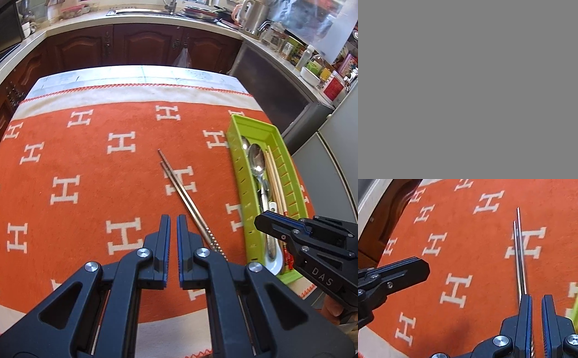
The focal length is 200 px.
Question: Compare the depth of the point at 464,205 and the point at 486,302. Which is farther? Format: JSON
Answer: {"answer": "point at 464,205"}

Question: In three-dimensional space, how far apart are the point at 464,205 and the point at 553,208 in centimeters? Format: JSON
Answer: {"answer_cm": 17.1}

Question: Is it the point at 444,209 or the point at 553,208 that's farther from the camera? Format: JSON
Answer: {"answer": "point at 444,209"}

